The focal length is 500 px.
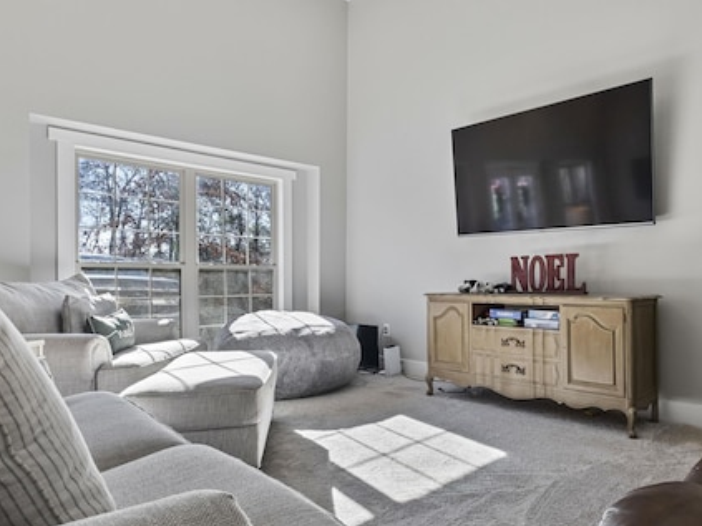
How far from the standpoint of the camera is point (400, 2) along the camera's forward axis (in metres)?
4.48

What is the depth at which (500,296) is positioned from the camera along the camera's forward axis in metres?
3.07

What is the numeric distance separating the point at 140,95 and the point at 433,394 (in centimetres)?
307

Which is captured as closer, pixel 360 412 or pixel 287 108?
pixel 360 412

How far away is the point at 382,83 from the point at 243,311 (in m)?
2.45

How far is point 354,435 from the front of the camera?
2644 mm

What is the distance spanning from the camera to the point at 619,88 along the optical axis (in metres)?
2.75

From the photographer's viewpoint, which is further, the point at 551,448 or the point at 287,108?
the point at 287,108

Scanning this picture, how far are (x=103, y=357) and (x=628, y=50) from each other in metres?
3.43

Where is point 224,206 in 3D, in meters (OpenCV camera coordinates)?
(-1.07, -0.49, 4.57)

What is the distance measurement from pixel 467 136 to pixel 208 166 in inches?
86.3

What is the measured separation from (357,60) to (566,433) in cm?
395

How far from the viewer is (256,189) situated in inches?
187

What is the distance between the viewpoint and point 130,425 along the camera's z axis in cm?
149

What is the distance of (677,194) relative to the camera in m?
2.64

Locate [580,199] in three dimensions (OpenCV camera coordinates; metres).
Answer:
(1.46, -0.40, 3.00)

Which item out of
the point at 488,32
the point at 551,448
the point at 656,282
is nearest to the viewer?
the point at 551,448

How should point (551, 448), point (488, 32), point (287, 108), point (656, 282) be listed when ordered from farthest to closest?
point (287, 108) > point (488, 32) > point (656, 282) > point (551, 448)

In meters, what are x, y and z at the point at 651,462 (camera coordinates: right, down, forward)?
(1.36, 0.91, 2.07)

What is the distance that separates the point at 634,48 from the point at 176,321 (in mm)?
3845

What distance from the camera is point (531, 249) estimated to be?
133 inches

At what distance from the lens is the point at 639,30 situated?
111 inches

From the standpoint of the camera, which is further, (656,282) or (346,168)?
(346,168)
